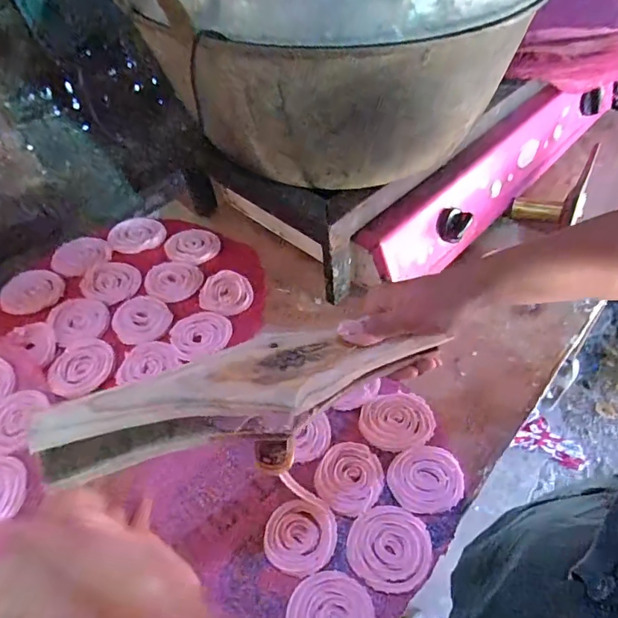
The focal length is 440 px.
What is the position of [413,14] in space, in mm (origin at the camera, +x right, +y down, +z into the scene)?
(86, -233, 371)

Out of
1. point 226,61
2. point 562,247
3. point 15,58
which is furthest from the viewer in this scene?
point 15,58

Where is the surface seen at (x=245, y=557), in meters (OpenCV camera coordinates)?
(-0.060, 0.238, 0.409)

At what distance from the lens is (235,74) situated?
42.3cm

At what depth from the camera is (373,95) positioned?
408mm

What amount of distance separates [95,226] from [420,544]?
2.695 feet

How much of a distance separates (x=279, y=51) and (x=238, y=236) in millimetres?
390

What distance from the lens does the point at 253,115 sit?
45.8cm

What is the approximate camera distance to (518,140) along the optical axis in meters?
0.694

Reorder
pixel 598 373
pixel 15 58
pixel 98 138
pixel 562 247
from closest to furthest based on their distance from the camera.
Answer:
pixel 562 247 < pixel 15 58 < pixel 98 138 < pixel 598 373

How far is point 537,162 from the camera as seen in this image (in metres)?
0.729

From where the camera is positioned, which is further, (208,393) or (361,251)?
(361,251)

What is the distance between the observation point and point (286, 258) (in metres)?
0.700

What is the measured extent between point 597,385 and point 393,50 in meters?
1.606

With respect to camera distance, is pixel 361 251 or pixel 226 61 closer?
pixel 226 61

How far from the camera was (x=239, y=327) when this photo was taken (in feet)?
1.969

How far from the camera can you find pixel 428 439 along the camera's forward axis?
18.44 inches

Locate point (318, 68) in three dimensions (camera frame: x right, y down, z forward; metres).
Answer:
(0.011, -0.197, 0.391)

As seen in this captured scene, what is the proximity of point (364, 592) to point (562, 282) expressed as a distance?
325 mm

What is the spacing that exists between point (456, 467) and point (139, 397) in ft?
1.064

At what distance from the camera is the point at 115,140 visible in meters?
0.910

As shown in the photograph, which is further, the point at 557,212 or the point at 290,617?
the point at 557,212

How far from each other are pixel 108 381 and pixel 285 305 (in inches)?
9.43
